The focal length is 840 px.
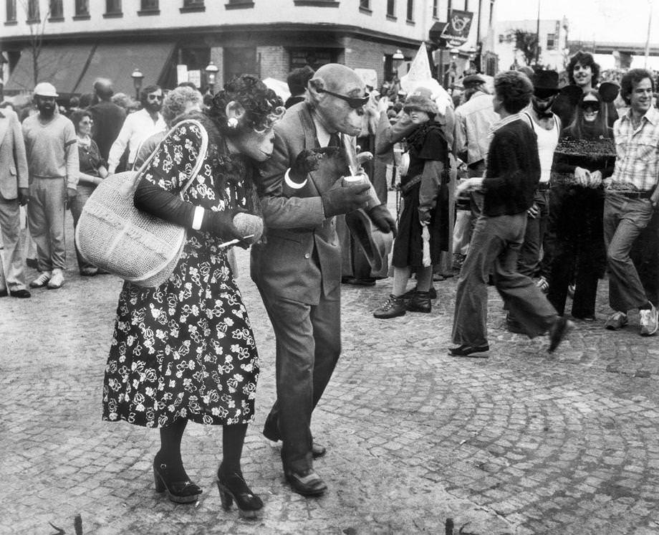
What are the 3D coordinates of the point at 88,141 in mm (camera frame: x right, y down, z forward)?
(-2863, -1493, 10023)

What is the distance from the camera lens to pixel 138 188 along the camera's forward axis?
3.42 metres

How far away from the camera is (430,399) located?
540 centimetres

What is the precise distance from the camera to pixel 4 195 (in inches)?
326

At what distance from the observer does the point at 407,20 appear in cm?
3812

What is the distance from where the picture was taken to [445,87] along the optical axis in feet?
109

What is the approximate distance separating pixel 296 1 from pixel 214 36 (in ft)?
13.4

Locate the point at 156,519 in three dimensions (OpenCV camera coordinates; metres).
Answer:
(-0.76, 1.11, 3.73)

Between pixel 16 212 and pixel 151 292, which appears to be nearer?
pixel 151 292

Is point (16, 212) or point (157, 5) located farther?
point (157, 5)

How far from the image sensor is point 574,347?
21.8 feet

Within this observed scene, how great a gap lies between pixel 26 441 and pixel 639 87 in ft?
17.6

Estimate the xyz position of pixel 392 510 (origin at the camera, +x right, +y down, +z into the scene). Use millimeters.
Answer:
(289, 1105, 3846)

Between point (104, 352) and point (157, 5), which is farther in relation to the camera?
point (157, 5)

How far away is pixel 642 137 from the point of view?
22.9 feet

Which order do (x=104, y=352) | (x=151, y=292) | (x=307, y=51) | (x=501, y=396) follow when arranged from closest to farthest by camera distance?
(x=151, y=292) → (x=501, y=396) → (x=104, y=352) → (x=307, y=51)

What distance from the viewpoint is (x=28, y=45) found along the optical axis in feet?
136

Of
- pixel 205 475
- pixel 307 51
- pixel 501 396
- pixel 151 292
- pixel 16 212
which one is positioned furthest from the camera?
pixel 307 51

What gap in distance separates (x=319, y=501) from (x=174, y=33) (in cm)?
3376

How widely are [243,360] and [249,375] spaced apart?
0.08m

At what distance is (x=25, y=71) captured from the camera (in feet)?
132

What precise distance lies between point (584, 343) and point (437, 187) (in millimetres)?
1910

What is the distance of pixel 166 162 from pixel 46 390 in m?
2.74
